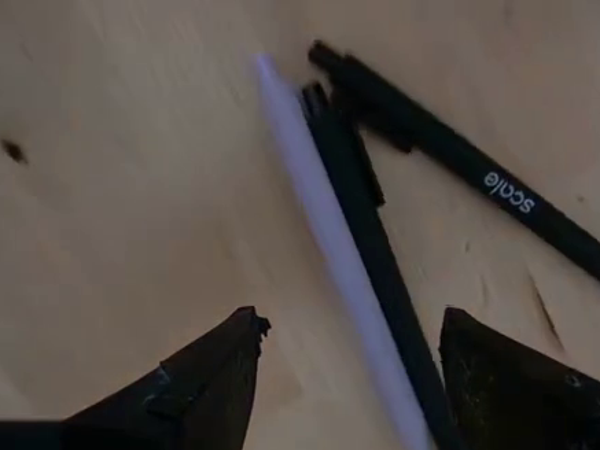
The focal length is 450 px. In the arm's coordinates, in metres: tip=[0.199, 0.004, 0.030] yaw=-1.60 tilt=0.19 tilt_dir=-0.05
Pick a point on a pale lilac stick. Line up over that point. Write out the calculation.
Pale lilac stick: pixel (334, 246)
Spot straight below the gripper: (334, 278)
Error right in the image ≈ 0.000 m
Error up in the image ≈ 0.011 m
Image right, in the arm's axes = (cos(yaw), sin(yaw)) = (cos(-1.60), sin(-1.60)) = (-0.029, -1.000)
Image up, in the arm's axes = (-sin(yaw), cos(yaw)) = (1.000, -0.029)
Move = error right * image right + error up * image up = 0.000 * (-0.029, -1.000) + 0.011 * (1.000, -0.029) = (0.011, 0.000) m
Goal = tip + move = (0.199, 0.004) + (0.011, 0.000) = (0.210, 0.004) m
Distance to move = sqrt(0.011^2 + 0.000^2) = 0.011 m
Lined up before the move (within 0.02 m)? 0.011 < 0.02, so yes
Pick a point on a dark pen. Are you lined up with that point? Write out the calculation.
Dark pen: pixel (376, 266)
Spot straight below the gripper: (334, 278)
Error right in the image ≈ 0.014 m
Error up in the image ≈ 0.004 m
Image right, in the arm's axes = (cos(yaw), sin(yaw)) = (cos(-1.60), sin(-1.60)) = (-0.029, -1.000)
Image up, in the arm's axes = (-sin(yaw), cos(yaw)) = (1.000, -0.029)
Move = error right * image right + error up * image up = 0.014 * (-0.029, -1.000) + 0.004 * (1.000, -0.029) = (0.004, -0.014) m
Goal = tip + move = (0.199, 0.004) + (0.004, -0.014) = (0.203, -0.010) m
Distance to move = sqrt(0.004^2 + (-0.014)^2) = 0.015 m
Lined up (within 0.02 m)? 0.015 < 0.02, so yes
